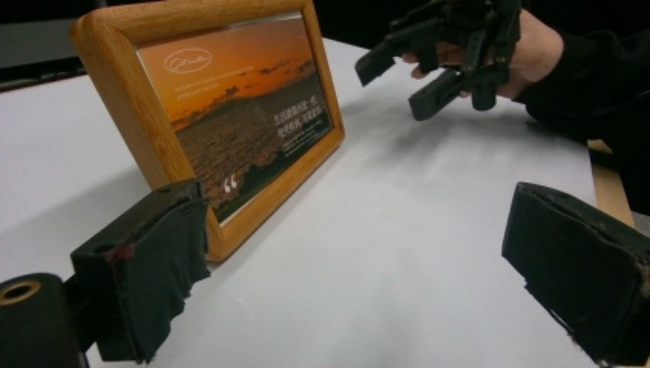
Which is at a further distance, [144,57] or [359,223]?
[359,223]

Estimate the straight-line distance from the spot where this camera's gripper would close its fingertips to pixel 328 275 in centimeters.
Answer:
8.3

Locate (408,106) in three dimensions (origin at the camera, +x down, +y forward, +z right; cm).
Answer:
(-9.2, 39.5, 9.9)

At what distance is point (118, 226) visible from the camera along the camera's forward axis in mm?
67

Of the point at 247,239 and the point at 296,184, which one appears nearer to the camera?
the point at 247,239

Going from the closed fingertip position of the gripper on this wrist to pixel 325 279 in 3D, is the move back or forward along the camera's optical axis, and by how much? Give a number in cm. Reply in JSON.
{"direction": "forward", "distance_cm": 6.8}

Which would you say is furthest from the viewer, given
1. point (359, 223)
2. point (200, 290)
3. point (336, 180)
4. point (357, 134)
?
point (357, 134)

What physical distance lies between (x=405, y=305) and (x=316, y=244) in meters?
0.061

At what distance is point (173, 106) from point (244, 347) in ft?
0.381

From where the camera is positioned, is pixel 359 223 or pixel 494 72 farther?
pixel 494 72

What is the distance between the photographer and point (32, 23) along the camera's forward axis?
51.01 inches

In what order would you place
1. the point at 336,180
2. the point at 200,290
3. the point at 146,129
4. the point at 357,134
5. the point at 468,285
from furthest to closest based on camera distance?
the point at 357,134 → the point at 336,180 → the point at 468,285 → the point at 200,290 → the point at 146,129

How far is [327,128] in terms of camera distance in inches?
10.66

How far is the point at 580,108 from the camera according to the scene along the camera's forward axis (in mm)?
319

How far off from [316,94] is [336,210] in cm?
9.4

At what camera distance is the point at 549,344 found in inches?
6.45

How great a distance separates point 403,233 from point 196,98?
148mm

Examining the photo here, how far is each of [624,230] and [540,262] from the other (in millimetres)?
18

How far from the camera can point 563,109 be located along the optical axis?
327 millimetres

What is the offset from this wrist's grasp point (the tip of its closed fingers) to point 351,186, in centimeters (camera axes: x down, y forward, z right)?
(-0.6, 14.1, 1.1)

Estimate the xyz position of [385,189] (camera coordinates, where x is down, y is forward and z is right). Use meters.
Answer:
(0.004, 0.255, 0.046)

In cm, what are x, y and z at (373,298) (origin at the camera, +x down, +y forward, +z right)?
(6.0, 17.5, 2.5)

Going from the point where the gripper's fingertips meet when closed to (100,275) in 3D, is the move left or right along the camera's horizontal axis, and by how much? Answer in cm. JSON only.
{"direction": "left", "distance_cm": 4.9}

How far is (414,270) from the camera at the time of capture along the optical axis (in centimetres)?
19.3

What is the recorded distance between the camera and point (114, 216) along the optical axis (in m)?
0.202

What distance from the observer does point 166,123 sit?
15.3cm

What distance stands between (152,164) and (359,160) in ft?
0.560
